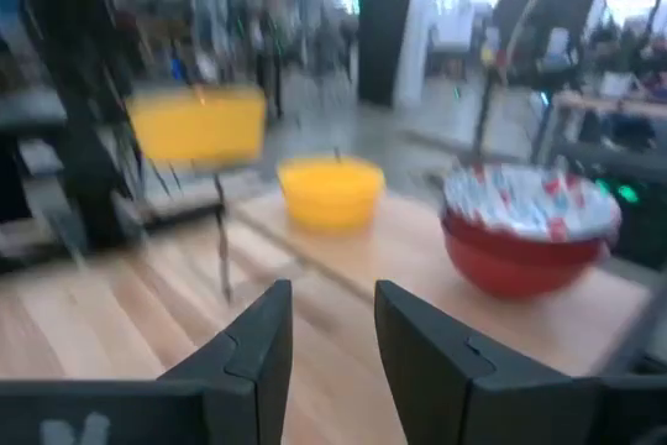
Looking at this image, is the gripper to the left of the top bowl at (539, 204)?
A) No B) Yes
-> B
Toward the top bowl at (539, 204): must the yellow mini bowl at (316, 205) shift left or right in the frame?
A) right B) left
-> A
